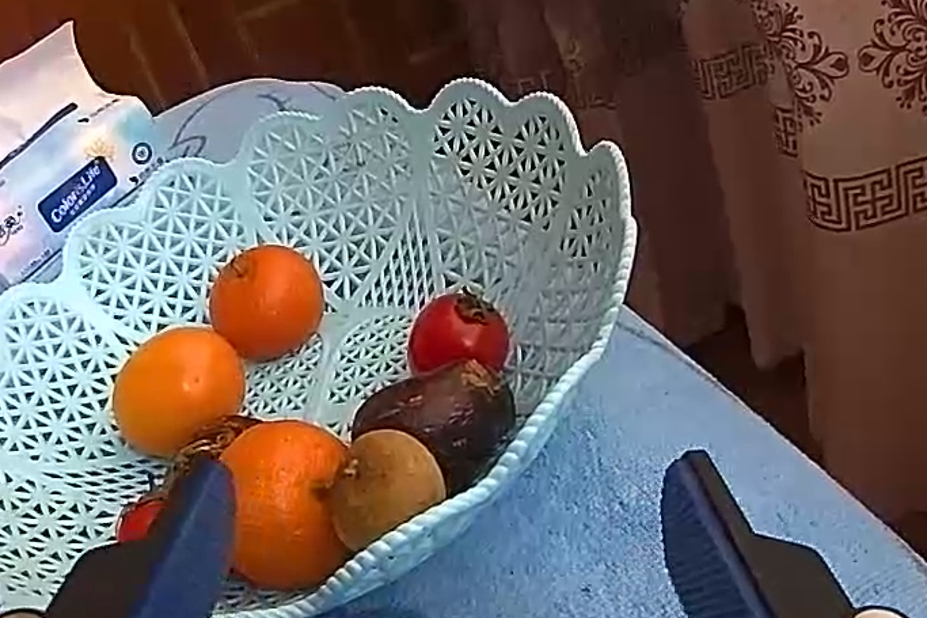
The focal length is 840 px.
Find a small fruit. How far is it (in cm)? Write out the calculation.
Location: (265, 295)
Endpoints: (228, 261), (306, 339)
Size in pixels = √((306 - 228)² + (339 - 261)²) = 110 px
True size ≈ 3.6 cm
Depth = focal length · true size / size in pixels = 840 · 3.6 / 110 = 27.5 cm
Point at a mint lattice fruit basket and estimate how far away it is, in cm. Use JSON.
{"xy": [485, 192], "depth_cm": 27.5}
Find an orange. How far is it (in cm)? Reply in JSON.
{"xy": [182, 382], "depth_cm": 23.6}
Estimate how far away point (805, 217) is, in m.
0.65
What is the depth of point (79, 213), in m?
0.44
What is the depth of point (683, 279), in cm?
106.3
